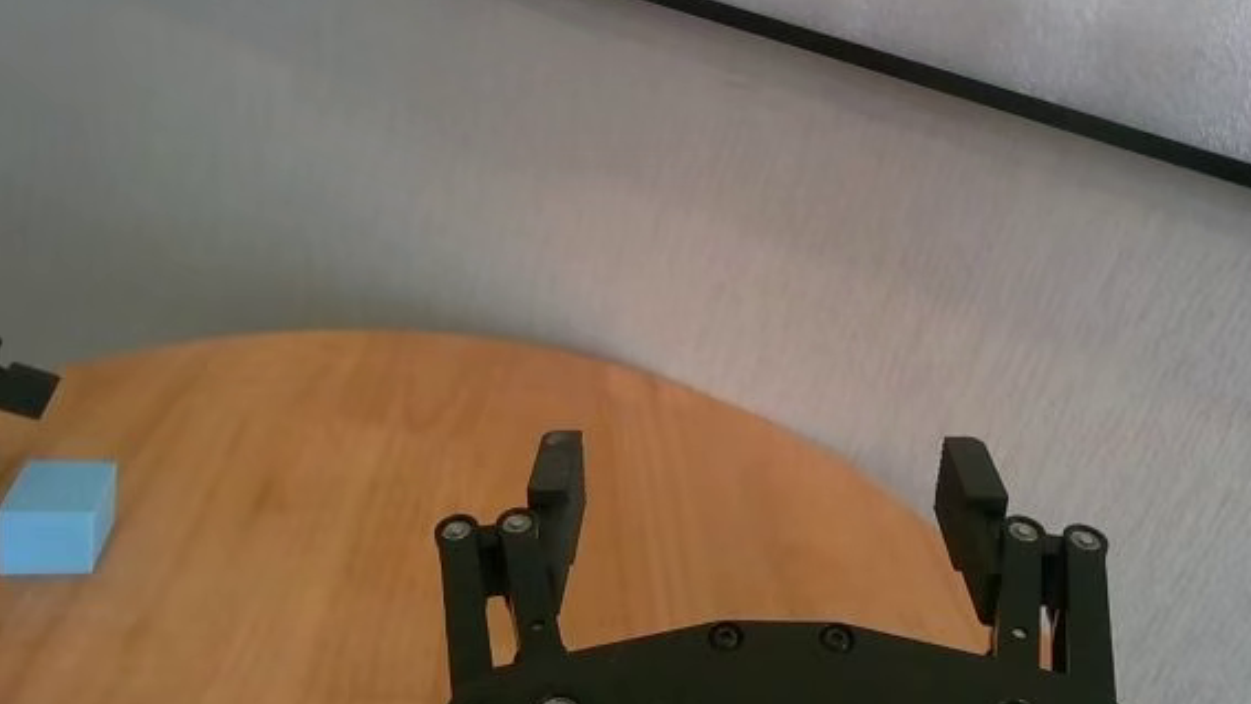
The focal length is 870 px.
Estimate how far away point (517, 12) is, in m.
0.56
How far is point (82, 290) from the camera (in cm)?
77.4
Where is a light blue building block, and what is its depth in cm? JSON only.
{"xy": [56, 508], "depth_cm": 32.2}
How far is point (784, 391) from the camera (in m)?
0.56
